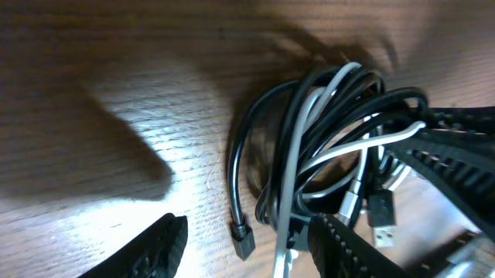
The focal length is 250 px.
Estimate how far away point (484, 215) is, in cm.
11.7
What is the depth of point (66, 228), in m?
0.090
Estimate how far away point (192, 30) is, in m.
0.077
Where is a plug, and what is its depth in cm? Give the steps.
Position in the image: (382, 223)
Edges: (368, 219), (395, 217)
Size in the image = √((395 − 368)² + (219 − 217)²) = 27 px
Physical size ≈ 1.6 cm
Depth = focal length × physical size ÷ size in the image = 250 × 1.6 ÷ 27 = 14.8 cm
